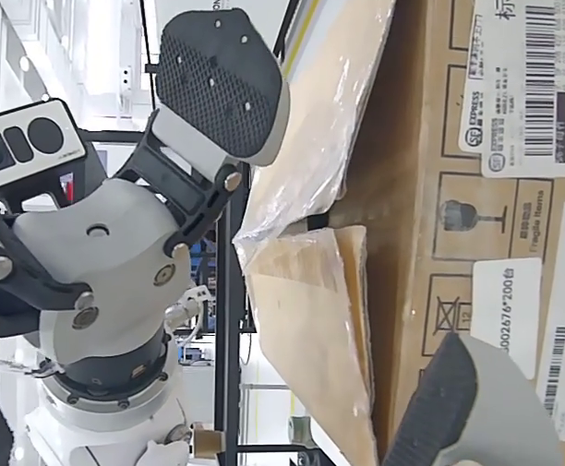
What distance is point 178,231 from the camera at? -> 190 millimetres
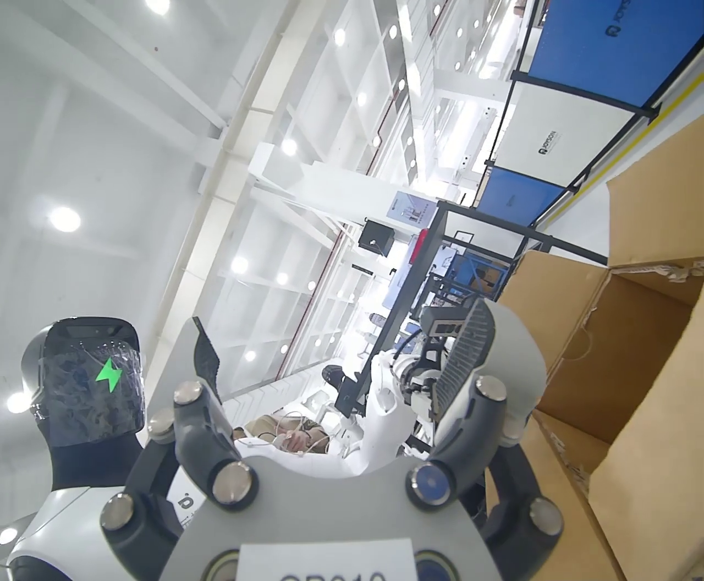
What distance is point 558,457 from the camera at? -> 277 millimetres
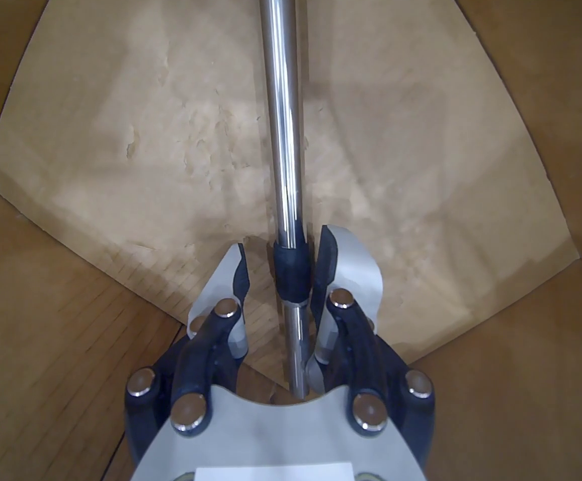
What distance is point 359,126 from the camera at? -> 115 millimetres
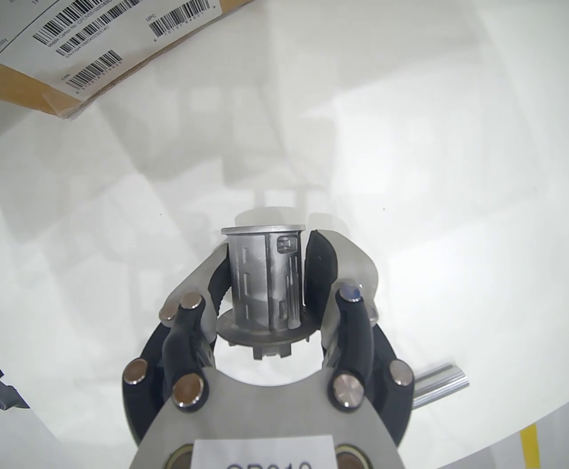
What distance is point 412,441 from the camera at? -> 168 millimetres
